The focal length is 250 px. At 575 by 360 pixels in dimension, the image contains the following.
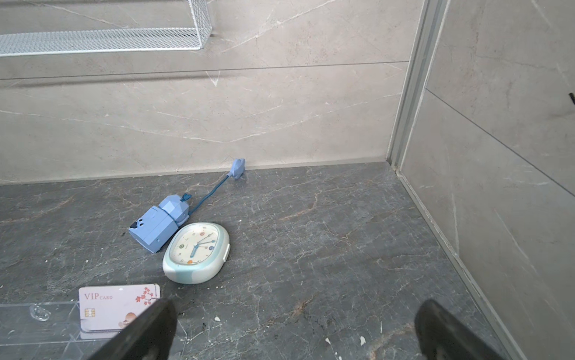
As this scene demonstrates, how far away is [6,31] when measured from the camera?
1.536 ft

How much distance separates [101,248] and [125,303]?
0.792 ft

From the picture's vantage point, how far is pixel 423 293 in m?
0.385

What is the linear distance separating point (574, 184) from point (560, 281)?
0.384ft

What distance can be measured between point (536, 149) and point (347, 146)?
0.380 metres

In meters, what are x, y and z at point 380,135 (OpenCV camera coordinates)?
(0.244, -0.109, 0.635)

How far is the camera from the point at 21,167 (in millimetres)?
633

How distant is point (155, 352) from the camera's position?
85 mm

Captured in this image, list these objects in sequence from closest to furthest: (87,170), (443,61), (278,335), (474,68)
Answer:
(278,335) → (474,68) → (443,61) → (87,170)

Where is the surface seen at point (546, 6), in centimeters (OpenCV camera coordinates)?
(31.9, -20.0, 28.4)

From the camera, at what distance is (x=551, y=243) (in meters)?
0.309

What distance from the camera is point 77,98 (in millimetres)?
547

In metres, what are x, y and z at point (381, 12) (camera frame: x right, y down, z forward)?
(0.188, -0.313, 0.474)

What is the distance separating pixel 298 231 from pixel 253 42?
36.6 cm

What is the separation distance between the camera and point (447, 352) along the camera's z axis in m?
0.076

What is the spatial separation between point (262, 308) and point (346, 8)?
0.524 m

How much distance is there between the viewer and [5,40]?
449 mm

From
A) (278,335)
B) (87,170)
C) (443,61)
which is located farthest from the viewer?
(87,170)

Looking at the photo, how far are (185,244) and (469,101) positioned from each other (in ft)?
1.799

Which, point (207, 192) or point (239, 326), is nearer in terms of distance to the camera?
point (239, 326)

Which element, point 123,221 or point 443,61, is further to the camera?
point 123,221

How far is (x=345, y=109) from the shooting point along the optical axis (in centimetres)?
59.0

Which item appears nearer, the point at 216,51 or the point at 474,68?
the point at 474,68
